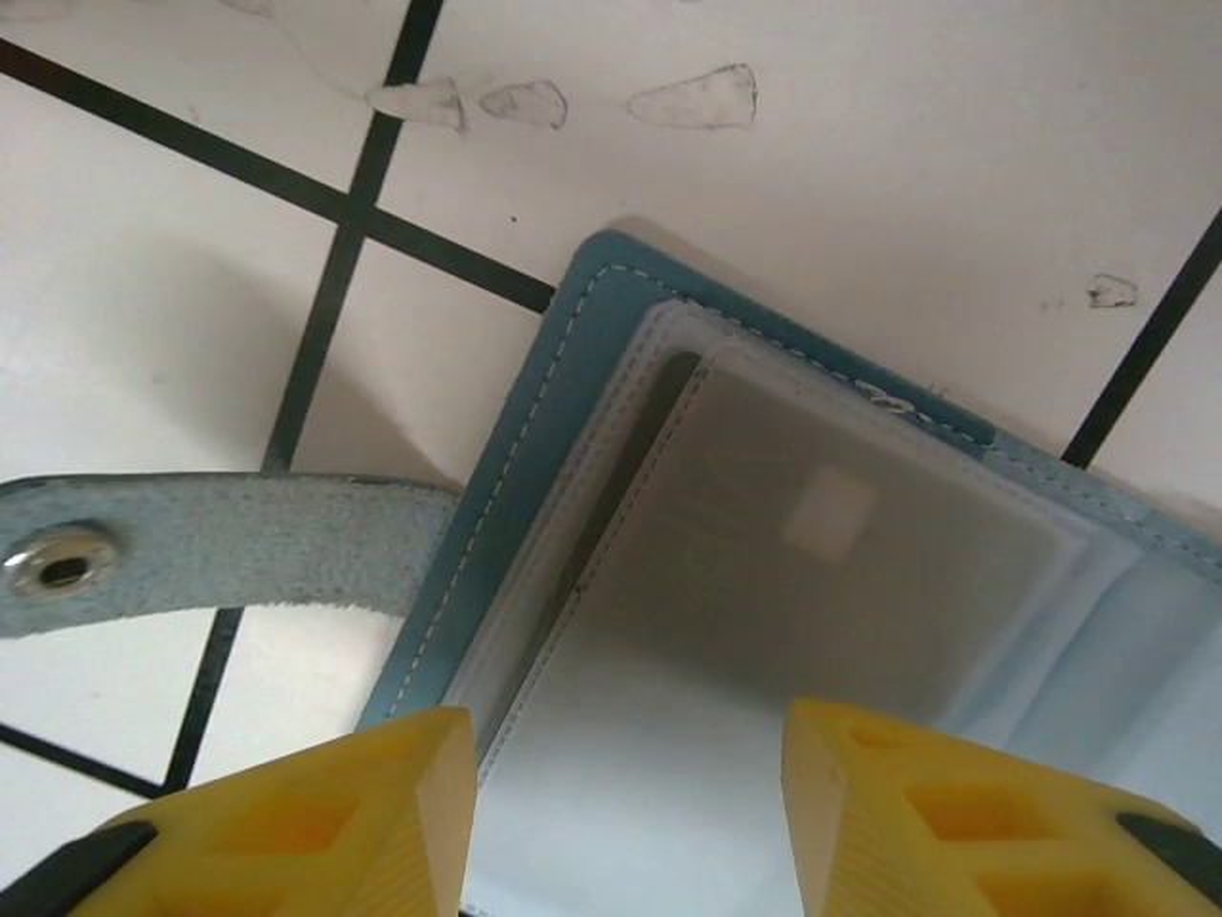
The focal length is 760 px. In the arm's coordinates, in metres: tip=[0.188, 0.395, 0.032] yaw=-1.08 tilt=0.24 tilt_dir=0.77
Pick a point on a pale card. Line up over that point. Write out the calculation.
Pale card: pixel (764, 574)
Where the gripper would land: (632, 694)
Error right in the image ≈ 0.017 m
Error up in the image ≈ 0.018 m
Image right, in the arm's axes = (cos(yaw), sin(yaw)) = (cos(-1.08), sin(-1.08)) = (0.471, -0.882)
Image up, in the arm's axes = (-sin(yaw), cos(yaw)) = (0.882, 0.471)
Move = error right · image right + error up · image up = 0.017 · (0.471, -0.882) + 0.018 · (0.882, 0.471) = (0.024, -0.007) m
Goal = tip + move = (0.188, 0.395) + (0.024, -0.007) = (0.212, 0.388) m
Length of the move = √(0.024² + (-0.007)²) = 0.025 m
Lined up before moving (within 0.02 m)? 0.025 ≥ 0.02, so no
